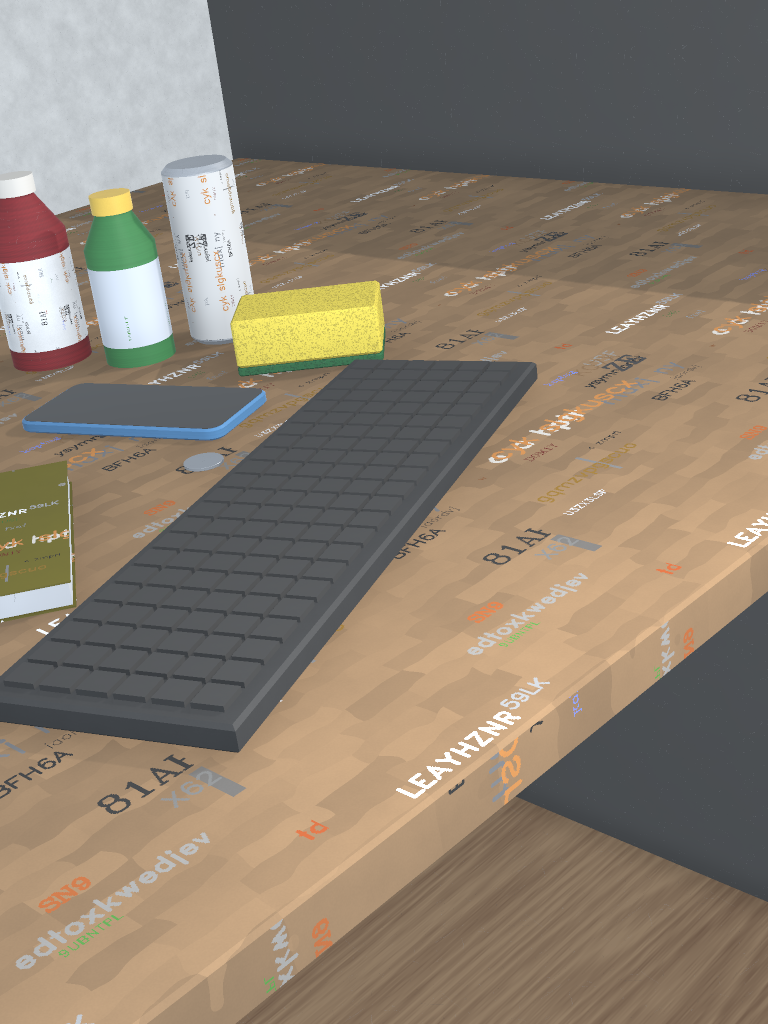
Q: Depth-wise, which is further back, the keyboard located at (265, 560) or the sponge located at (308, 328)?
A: The sponge.
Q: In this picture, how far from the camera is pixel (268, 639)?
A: 662 mm.
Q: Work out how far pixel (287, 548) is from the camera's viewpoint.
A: 745 mm.
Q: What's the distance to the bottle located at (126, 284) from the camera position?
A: 1070 mm.
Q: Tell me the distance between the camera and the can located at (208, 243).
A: 1086 mm.
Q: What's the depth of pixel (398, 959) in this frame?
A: 1663 mm.
